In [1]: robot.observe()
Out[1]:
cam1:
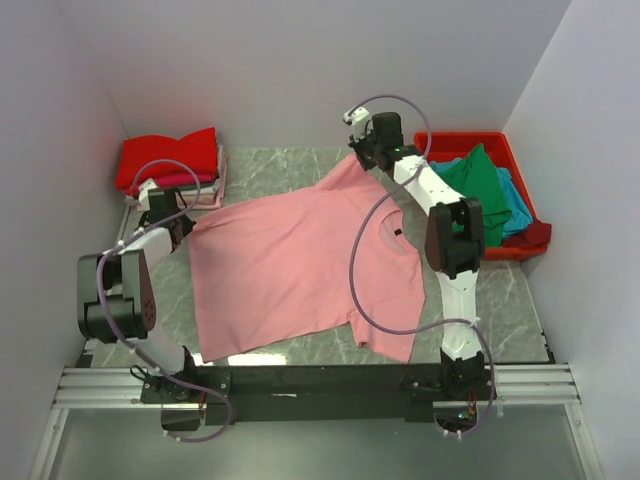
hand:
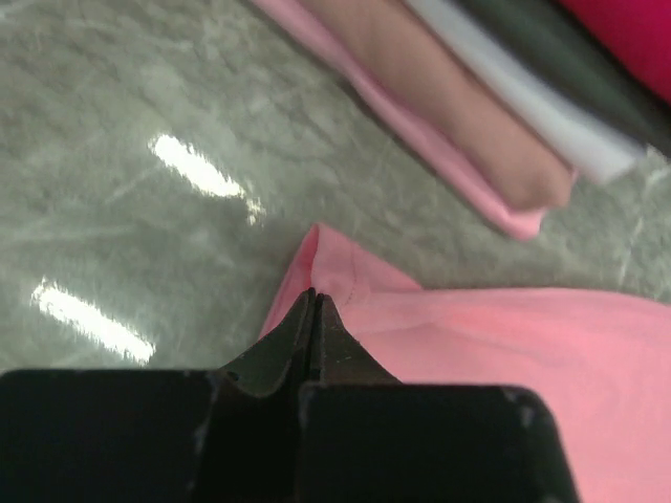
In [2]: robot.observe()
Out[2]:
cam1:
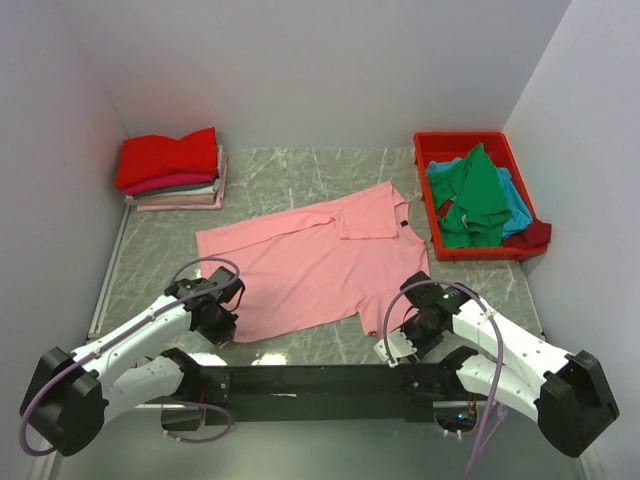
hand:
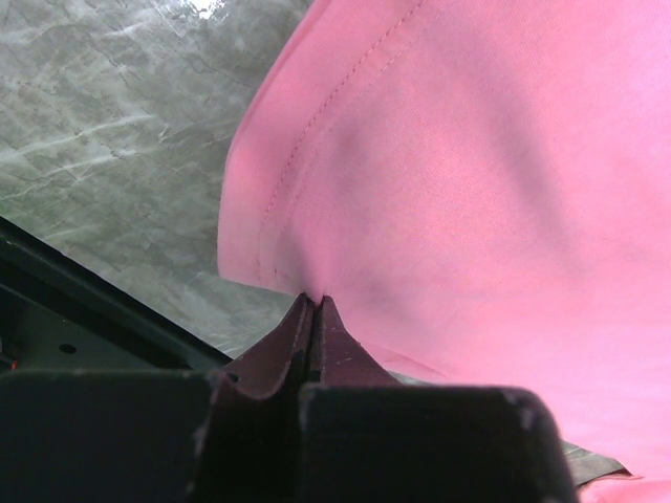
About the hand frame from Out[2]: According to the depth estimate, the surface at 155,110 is 11.6 centimetres from the camera.
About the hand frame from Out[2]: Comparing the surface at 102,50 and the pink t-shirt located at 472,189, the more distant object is the pink t-shirt located at 472,189.
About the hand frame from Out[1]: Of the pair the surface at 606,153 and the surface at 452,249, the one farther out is the surface at 452,249.
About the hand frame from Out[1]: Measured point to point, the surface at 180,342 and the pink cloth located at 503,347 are 16.9 centimetres apart.
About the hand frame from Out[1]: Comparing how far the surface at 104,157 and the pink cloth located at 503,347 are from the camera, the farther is the pink cloth located at 503,347.
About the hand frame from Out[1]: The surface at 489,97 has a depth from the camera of 16.0 centimetres.
